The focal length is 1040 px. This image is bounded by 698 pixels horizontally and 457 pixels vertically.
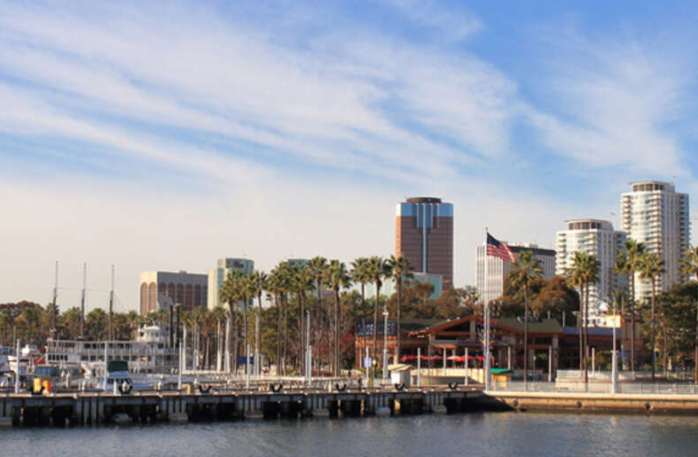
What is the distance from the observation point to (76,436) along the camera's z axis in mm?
76661

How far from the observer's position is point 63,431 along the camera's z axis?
7931 cm

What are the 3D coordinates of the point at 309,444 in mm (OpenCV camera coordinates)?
(-2803, 15461, 74371)

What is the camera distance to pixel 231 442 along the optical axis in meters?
74.1

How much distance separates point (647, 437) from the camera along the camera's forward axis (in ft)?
261

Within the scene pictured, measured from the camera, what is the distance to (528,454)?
227 ft

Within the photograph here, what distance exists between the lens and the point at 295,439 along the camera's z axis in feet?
253

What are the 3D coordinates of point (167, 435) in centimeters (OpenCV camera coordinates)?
(-1381, 1571, 7860)

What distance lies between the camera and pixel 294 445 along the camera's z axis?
73.0 m

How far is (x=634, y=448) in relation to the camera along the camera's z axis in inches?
2869

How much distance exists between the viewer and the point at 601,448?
72.9 metres
